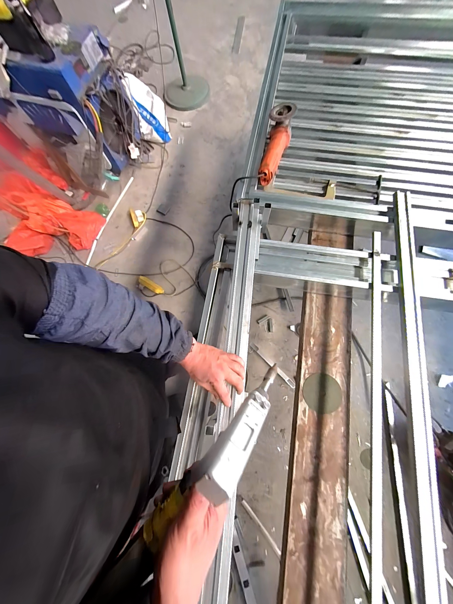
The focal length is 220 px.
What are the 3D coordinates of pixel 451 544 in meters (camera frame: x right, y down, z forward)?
(1.099, 1.182, 1.058)

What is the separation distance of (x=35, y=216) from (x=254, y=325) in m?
1.59

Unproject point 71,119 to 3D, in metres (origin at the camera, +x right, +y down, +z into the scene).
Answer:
(-0.908, -1.068, 1.273)

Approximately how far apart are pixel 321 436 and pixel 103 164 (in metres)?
1.98

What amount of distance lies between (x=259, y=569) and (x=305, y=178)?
1.76 meters

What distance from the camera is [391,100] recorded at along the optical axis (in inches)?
34.59

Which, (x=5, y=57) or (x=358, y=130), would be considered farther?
(x=5, y=57)

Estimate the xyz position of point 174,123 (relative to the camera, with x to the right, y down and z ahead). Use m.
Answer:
(-0.443, -1.515, 1.839)

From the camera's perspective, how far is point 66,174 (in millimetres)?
1638

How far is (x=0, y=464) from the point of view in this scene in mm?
151

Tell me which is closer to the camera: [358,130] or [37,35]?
[358,130]

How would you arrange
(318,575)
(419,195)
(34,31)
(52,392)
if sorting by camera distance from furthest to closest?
(34,31) > (419,195) > (318,575) > (52,392)

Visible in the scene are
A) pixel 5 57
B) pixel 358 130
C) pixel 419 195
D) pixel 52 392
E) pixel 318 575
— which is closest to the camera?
pixel 52 392

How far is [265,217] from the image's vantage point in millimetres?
683

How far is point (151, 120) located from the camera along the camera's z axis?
165.6 centimetres

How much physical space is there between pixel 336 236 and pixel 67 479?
2.901ft

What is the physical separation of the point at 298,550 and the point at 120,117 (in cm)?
222.6

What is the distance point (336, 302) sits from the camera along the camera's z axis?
0.71m

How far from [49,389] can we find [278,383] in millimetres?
1234

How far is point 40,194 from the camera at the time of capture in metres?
1.53

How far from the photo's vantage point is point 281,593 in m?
0.54

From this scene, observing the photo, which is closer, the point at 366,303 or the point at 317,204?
the point at 317,204

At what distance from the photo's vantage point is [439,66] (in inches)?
37.08
